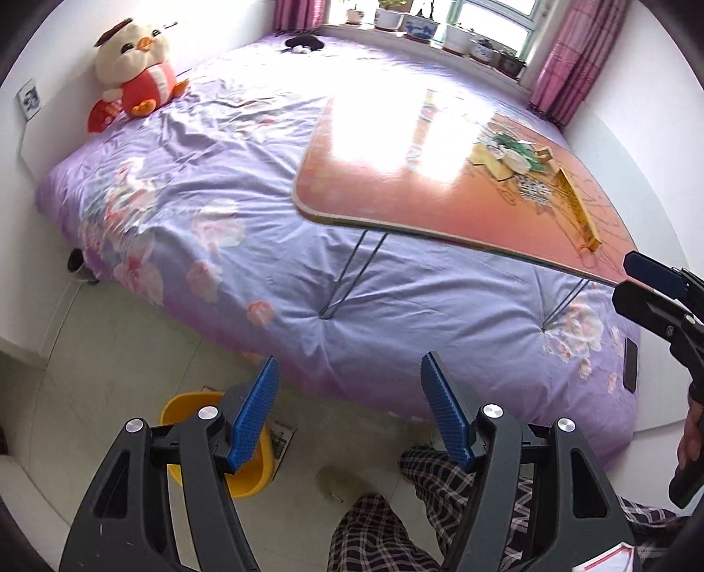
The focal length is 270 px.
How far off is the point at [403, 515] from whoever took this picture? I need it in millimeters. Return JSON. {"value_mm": 649}
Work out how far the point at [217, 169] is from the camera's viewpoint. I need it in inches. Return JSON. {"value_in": 21.0}
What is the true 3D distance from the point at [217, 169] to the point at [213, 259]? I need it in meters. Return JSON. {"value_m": 0.273}
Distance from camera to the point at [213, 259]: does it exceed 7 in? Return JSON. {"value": true}
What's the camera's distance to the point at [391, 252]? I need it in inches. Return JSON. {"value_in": 19.1}
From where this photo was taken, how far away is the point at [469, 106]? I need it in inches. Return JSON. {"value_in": 14.8}
